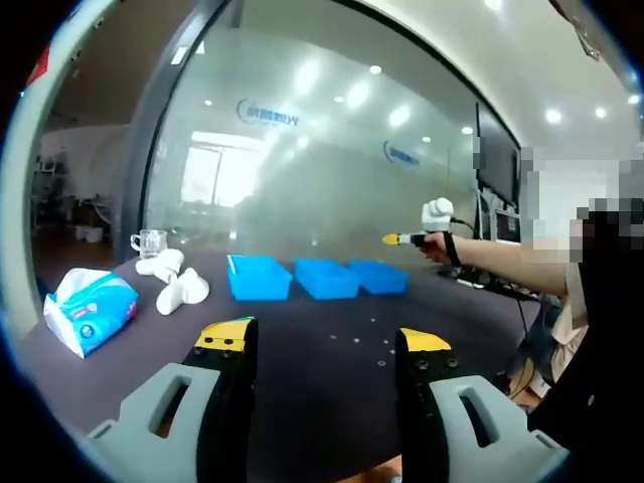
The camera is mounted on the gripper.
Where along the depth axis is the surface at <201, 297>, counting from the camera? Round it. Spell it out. Thirty-two centimetres.
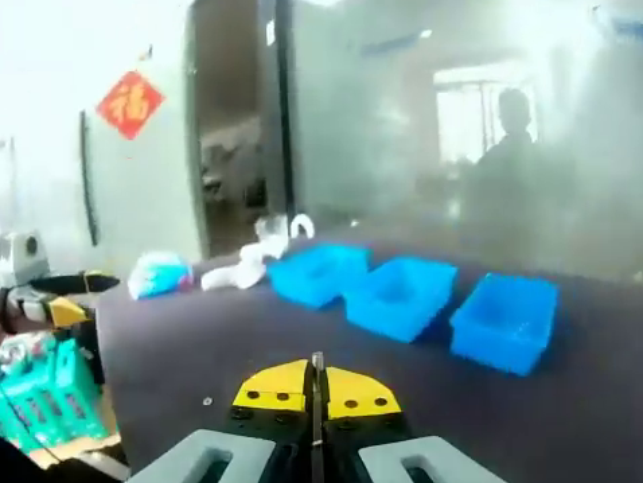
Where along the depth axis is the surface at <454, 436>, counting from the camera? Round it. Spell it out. Nineteen centimetres.
